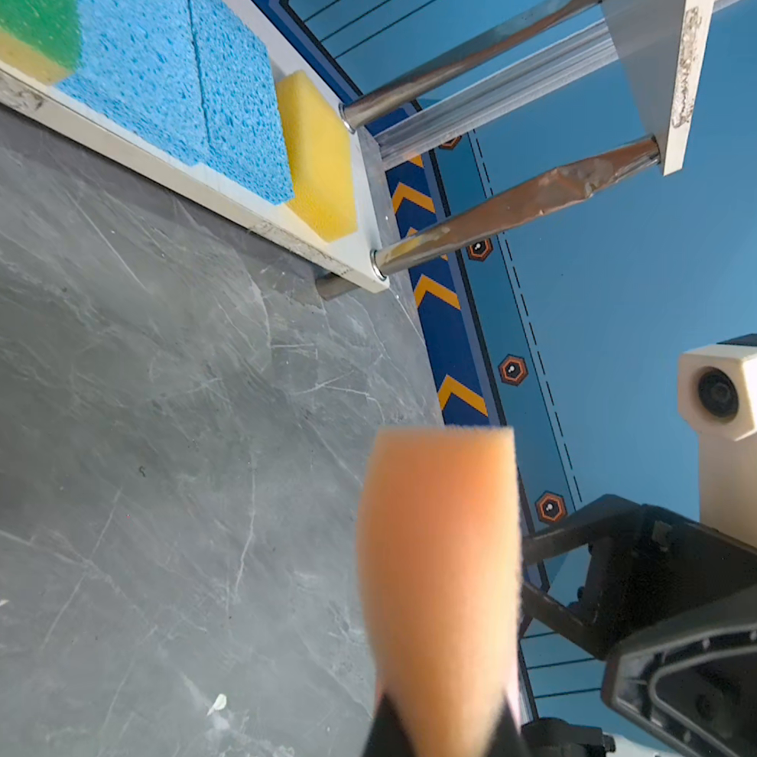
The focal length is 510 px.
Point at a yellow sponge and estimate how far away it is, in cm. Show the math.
Pixel: (316, 136)
Opposite edges: (309, 79), (324, 239)
Span in pixels = sqrt((324 - 309)**2 + (239 - 79)**2) = 161 px
True span ~ 12.0 cm
Distance from the camera = focal length * true span / span in pixels = 510 * 12.0 / 161 = 38.0 cm
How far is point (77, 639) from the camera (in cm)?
22.6
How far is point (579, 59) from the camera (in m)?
0.79
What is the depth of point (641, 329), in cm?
73.6
